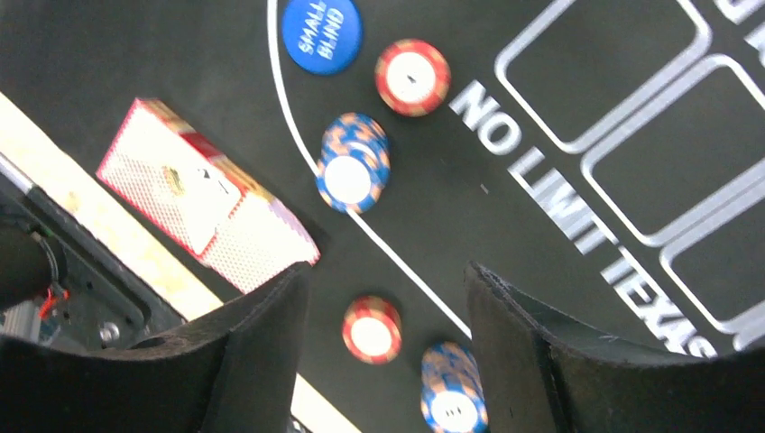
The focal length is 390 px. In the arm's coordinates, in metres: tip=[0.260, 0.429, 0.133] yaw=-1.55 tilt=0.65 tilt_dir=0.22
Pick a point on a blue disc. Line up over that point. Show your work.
Blue disc: pixel (322, 32)
Spot straight below the gripper: (412, 228)
Error right in the image ≈ -0.053 m
Error up in the image ≈ 0.122 m
Image right, in the arm's axes = (cos(yaw), sin(yaw)) = (cos(-1.55), sin(-1.55)) = (0.021, -1.000)
Image up, in the arm's axes = (-sin(yaw), cos(yaw)) = (1.000, 0.021)
Move = error right * image right + error up * image up = -0.053 * (0.021, -1.000) + 0.122 * (1.000, 0.021) = (0.121, 0.056) m
New position = tip + move = (0.260, 0.429) + (0.121, 0.056) = (0.381, 0.485) m
Length of the move = sqrt(0.121^2 + 0.056^2) = 0.133 m
Lined up before moving (within 0.02 m)? 0.133 >= 0.02, so no
